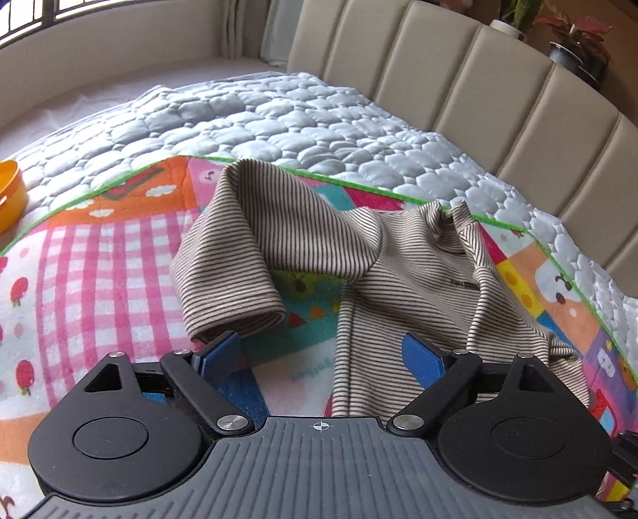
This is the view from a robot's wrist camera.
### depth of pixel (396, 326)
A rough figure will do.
28 cm

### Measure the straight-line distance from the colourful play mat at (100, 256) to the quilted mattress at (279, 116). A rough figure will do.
45 cm

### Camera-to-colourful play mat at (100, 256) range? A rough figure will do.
24 cm

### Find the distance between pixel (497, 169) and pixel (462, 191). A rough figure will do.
19 cm

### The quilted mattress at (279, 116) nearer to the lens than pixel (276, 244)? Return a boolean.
false

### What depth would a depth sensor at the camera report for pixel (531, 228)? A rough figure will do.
49 cm

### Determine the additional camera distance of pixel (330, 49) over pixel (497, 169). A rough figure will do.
13 cm

